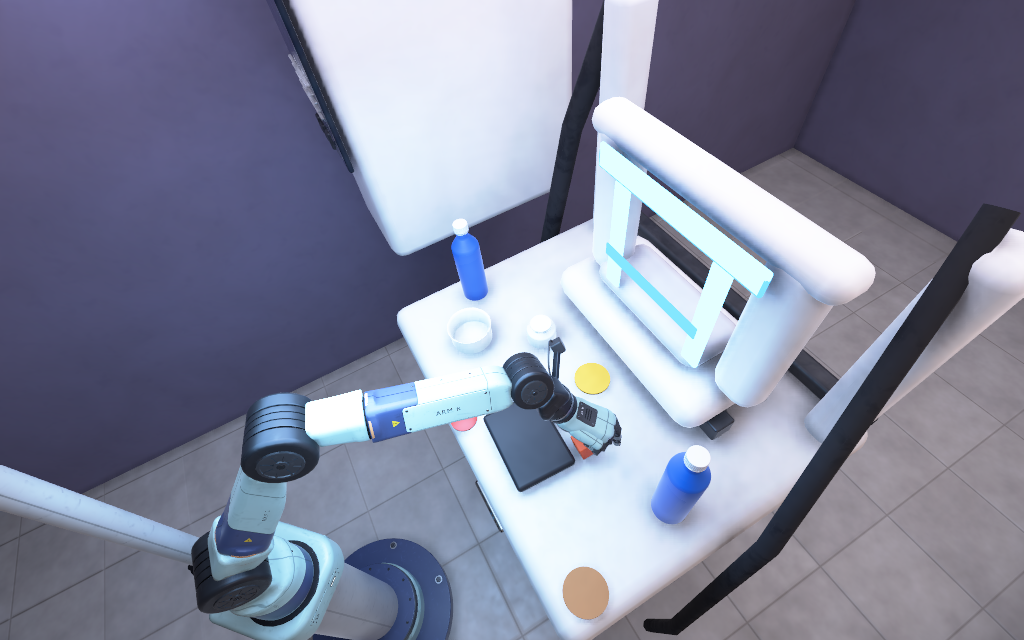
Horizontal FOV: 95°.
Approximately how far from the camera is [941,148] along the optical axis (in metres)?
2.289

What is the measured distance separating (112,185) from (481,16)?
1.124 metres

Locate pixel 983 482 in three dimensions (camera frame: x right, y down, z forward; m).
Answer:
(1.724, 0.594, 1.732)

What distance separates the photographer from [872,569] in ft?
5.264

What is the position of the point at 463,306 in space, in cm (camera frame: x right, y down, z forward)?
(-12.6, -3.5, 123.3)

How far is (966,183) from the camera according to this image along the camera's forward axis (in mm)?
2263

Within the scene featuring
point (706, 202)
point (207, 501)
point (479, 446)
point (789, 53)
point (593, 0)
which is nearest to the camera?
point (706, 202)

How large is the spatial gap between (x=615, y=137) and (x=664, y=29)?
141.8cm

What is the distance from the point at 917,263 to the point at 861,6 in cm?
129.0

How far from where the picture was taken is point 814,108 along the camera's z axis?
108.21 inches

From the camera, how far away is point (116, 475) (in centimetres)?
207.1

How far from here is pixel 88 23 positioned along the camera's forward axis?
109.0 cm

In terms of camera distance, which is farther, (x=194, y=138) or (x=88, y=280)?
(x=88, y=280)

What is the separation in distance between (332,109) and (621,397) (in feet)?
3.131

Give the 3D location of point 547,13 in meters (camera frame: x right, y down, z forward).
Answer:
(0.088, -0.757, 1.169)

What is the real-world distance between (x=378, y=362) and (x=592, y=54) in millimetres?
1711

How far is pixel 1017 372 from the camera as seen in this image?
6.454 ft

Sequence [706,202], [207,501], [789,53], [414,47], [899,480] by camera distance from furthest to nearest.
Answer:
[789,53], [207,501], [899,480], [414,47], [706,202]

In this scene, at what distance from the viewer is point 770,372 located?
0.764m

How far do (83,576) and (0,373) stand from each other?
2.885 ft

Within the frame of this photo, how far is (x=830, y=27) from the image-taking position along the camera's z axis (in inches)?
93.41

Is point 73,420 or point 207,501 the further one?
point 207,501

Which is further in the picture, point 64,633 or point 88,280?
point 64,633
